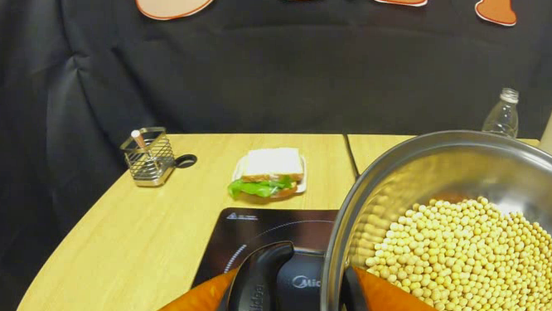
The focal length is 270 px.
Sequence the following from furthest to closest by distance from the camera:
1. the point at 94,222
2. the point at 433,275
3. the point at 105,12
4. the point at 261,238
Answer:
the point at 105,12 → the point at 94,222 → the point at 261,238 → the point at 433,275

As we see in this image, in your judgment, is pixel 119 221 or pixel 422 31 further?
pixel 422 31

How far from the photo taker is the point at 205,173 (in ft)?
1.624

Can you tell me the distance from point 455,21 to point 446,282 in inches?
24.29

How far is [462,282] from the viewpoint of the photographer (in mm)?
133

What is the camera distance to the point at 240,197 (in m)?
0.429

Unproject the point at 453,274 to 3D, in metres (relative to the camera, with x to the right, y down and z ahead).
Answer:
(0.128, 0.099, 0.140)

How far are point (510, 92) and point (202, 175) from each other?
1.813ft

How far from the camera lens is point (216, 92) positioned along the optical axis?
65.2 centimetres

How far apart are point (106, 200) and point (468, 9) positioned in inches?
35.96

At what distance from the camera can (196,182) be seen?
0.469 m

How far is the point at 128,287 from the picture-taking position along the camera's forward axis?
258 mm

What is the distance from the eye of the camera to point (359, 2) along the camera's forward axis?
0.457 metres

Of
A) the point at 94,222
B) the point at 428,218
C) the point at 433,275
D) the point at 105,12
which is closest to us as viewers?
the point at 433,275

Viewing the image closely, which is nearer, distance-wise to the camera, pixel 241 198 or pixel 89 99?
pixel 241 198

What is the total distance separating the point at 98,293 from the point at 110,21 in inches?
30.03

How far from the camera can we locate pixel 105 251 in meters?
0.307

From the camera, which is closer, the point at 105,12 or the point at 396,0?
the point at 396,0

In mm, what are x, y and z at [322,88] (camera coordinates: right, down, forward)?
(108, -180, 596)

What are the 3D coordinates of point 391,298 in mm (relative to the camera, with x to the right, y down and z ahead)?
(51, 74, 93)

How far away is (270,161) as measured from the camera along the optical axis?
1.502 feet

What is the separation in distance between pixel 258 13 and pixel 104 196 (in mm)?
546

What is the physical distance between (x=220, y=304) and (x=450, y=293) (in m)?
0.153
